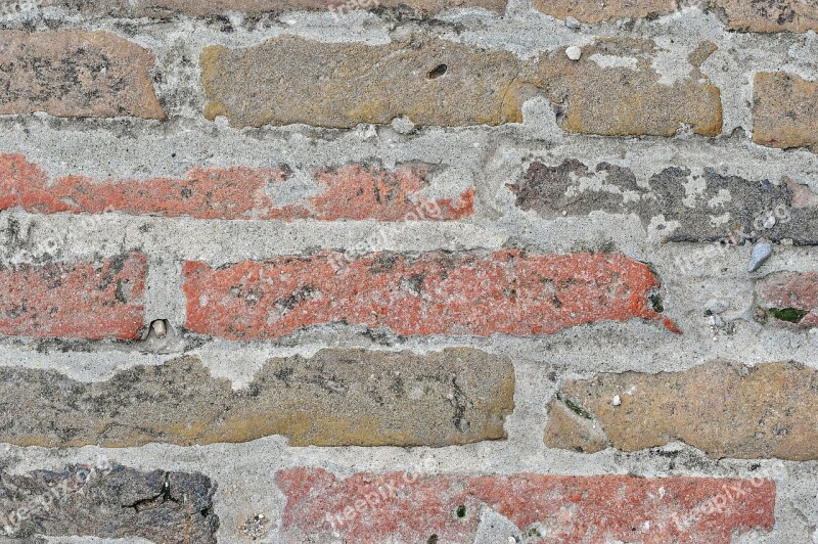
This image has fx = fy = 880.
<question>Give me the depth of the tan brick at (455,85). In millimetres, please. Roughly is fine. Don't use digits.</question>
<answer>Four hundred millimetres.</answer>
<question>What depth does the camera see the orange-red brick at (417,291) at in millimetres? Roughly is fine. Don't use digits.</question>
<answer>Three hundred ninety-seven millimetres.</answer>
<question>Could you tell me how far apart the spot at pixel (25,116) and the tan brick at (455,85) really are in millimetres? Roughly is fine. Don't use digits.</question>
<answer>One hundred ninety-seven millimetres.</answer>
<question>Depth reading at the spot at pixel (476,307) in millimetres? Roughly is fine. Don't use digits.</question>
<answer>Three hundred ninety-seven millimetres.</answer>
